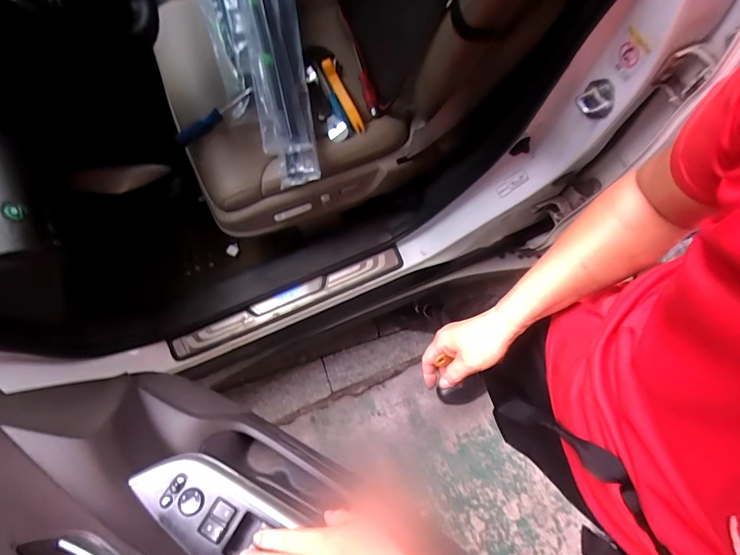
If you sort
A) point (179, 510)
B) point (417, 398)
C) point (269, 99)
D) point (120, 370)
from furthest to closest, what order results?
1. point (417, 398)
2. point (120, 370)
3. point (269, 99)
4. point (179, 510)

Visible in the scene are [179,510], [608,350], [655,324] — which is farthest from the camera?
[179,510]

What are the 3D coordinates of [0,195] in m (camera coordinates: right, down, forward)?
(-0.468, -0.104, 0.518)

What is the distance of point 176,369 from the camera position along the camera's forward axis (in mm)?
975

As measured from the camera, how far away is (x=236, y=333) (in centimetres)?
99.3

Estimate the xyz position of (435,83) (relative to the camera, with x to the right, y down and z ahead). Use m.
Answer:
(0.110, -0.328, 0.690)

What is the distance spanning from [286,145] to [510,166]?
422 mm

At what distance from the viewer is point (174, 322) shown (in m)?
0.93

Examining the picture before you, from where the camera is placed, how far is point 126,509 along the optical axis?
430mm

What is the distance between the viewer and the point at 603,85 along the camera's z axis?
57.4cm

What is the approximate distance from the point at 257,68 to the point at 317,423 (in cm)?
103.2

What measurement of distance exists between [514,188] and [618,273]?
38.8cm

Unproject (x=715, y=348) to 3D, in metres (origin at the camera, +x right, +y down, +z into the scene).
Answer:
(0.209, 0.043, 0.247)

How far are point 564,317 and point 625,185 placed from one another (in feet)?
0.57

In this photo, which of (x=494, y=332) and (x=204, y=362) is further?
(x=204, y=362)

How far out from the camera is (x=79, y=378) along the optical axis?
84.6 centimetres

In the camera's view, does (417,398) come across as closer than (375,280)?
No

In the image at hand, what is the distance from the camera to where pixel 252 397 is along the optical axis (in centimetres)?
136.5

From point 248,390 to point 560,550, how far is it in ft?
3.42

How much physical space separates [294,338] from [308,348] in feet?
0.40

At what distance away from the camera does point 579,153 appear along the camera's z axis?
2.198ft

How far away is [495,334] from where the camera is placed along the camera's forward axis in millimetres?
490
